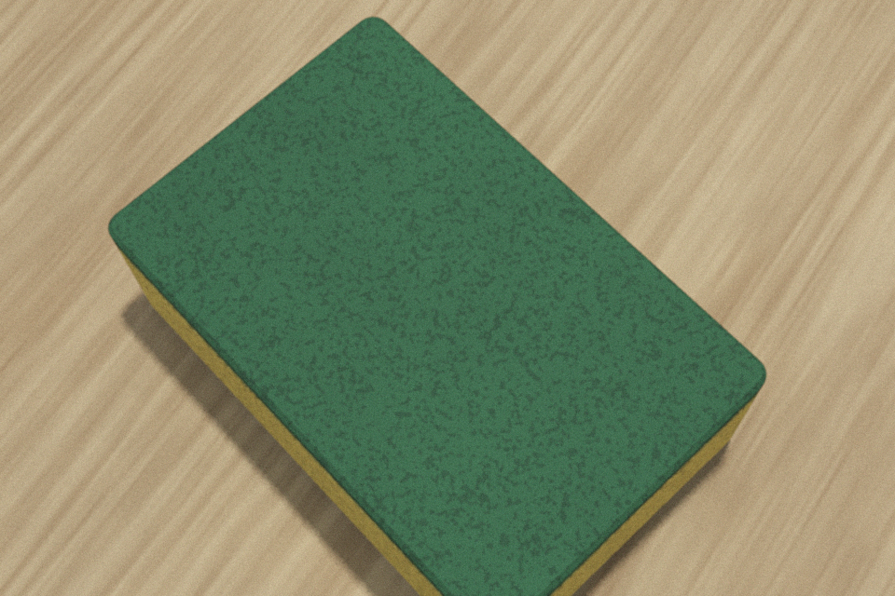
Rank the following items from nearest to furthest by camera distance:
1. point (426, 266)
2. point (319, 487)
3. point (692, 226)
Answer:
point (426, 266), point (319, 487), point (692, 226)

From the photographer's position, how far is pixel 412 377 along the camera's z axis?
0.818ft

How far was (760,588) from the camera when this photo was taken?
271 mm

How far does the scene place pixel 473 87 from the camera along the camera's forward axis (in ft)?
1.038

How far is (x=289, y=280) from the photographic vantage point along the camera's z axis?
25.7 centimetres

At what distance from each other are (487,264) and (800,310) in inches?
3.08

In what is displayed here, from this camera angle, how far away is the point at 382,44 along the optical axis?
0.277 m

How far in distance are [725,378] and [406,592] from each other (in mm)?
78

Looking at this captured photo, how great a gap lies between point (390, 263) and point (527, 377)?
0.114 ft

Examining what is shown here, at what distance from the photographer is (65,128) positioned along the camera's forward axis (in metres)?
0.315

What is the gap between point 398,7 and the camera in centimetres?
32.5

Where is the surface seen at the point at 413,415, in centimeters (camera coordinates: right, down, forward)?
(-0.6, 2.2, 24.6)

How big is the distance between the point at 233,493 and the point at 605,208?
0.338 ft

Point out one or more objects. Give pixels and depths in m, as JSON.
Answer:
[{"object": "sponge", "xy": [436, 324], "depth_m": 0.253}]

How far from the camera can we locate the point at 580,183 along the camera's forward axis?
12.06 inches

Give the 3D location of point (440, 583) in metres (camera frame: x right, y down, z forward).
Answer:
(-0.001, 0.050, 0.235)

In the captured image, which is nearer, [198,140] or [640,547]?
[640,547]

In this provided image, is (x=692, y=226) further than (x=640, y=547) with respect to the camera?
Yes
